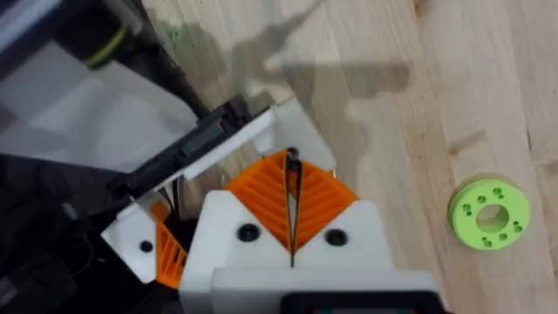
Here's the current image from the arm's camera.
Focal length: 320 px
**What is the true 3D distance from the holder at <466, 225> to pixel <465, 207>? (in meters)**
0.022 m

**Q: distance between pixel <335, 206> and pixel <248, 17>? (in meters)**
0.278 m

**What is the direct line distance between pixel <428, 124> and pixel <160, 91>? (in meters)**
0.312 m

**I'm wondering how far pixel <486, 130> is from pixel <91, 143>. (in meters)**
0.398 m

**Report the depth value at the holder at <466, 225>. (in meters)**
0.385 m

**Camera distance of pixel <465, 207>? (in meters)**
0.387 m

